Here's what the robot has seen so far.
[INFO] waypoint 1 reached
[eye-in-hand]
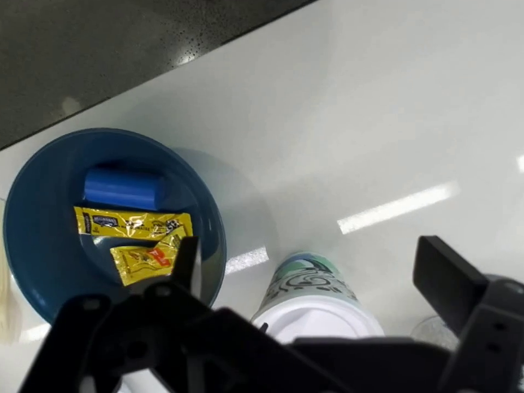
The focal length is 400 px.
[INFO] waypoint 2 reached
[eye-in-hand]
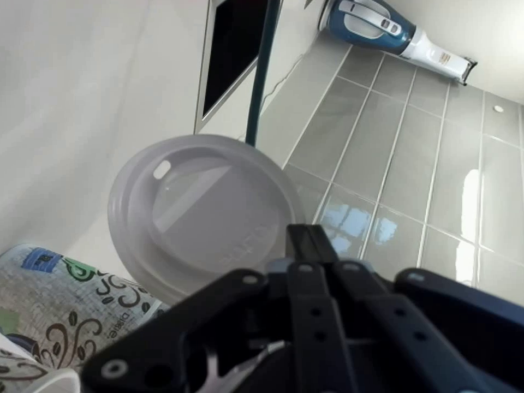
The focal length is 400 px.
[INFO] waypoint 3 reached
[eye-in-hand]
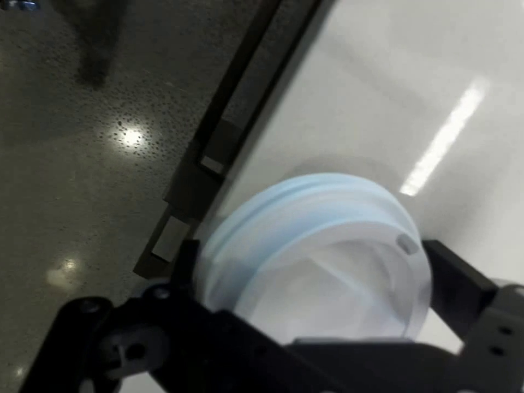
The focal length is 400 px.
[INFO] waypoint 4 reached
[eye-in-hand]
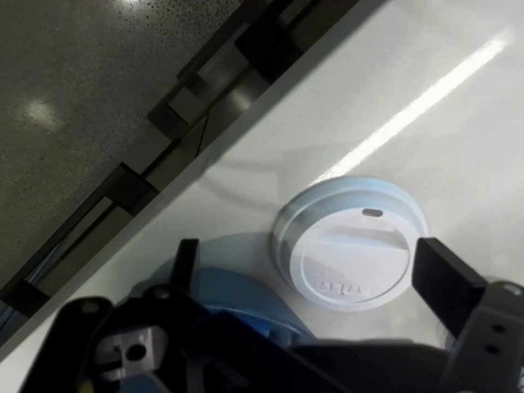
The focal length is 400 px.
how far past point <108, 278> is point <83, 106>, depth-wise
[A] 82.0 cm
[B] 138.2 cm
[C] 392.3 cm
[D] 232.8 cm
[A]
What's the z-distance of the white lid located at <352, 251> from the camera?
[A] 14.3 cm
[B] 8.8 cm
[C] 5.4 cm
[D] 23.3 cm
[D]
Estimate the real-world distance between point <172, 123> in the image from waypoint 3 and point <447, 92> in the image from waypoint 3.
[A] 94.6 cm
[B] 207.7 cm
[A]
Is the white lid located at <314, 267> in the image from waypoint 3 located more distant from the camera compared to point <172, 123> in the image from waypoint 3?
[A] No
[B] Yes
[A]
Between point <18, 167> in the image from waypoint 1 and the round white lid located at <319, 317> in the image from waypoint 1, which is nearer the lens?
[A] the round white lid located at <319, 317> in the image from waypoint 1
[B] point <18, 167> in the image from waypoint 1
[A]
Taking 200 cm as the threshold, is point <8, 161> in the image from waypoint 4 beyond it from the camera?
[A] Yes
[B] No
[B]
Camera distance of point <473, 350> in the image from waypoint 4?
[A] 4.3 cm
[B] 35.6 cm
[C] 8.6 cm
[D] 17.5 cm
[C]
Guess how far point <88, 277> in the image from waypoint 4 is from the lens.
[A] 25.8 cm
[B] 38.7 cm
[A]
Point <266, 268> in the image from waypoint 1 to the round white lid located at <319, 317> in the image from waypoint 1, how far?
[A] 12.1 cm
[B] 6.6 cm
[A]
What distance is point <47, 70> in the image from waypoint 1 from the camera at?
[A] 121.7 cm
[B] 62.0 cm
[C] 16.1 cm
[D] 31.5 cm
[A]
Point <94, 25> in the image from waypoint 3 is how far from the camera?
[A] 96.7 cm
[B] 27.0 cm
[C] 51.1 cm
[A]
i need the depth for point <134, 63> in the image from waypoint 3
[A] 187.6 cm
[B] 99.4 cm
[B]
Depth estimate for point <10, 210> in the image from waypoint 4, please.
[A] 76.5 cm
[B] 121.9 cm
[B]
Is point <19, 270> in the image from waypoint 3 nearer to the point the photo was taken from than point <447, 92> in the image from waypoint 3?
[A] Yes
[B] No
[B]
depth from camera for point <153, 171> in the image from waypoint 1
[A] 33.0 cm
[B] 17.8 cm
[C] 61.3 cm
[A]
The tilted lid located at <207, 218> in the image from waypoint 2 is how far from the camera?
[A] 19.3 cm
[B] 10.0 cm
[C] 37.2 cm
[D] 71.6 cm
[A]
